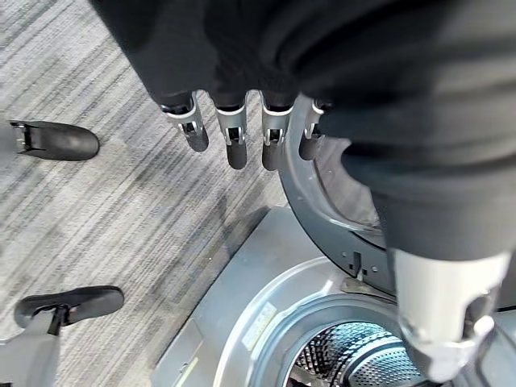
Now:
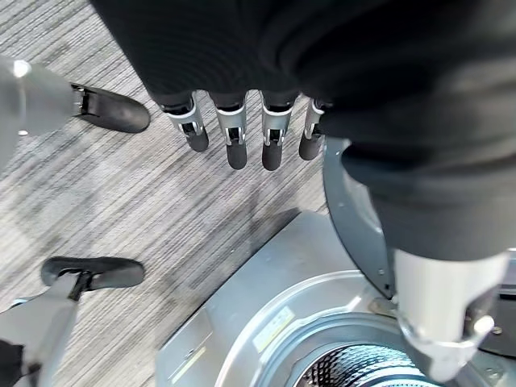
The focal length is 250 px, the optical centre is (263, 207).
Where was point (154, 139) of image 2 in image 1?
[108, 163]
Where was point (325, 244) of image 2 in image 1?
[295, 236]
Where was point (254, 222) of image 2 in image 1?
[226, 227]
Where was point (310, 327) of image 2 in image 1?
[292, 317]
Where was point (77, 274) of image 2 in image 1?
[53, 310]
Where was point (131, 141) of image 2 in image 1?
[84, 168]
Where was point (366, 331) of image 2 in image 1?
[343, 311]
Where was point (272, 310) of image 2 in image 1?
[256, 308]
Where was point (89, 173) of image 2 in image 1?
[46, 207]
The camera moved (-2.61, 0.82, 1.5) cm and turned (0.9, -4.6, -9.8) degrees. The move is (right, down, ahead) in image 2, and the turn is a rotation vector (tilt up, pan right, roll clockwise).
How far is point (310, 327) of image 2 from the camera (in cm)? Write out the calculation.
Same point in image 1: (292, 317)
Lens distortion: small
Without the rotation = (292, 317) rotated by (-0.9, 4.6, 9.8) degrees = (293, 328)
Disparity in x = 293 - 310 = -17 px
Pixels from centre = 293 - 263 = 30 px
Depth = (focal length * move right - pixels from centre * move ahead) / disparity = (250 * (-2.61) - 30 * 1.5) / (-17) = (-652.5 - 45) / (-17) = -697.5 / (-17) = 41.0 cm
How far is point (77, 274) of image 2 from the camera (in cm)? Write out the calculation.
Same point in image 1: (53, 310)
Lens distortion: small
Without the rotation = (53, 310) rotated by (-0.9, 4.6, 9.8) degrees = (71, 274)
Disparity in x = 71 - 77 = -6 px, too small to triangulate
Estimated depth ~ 47.2 cm
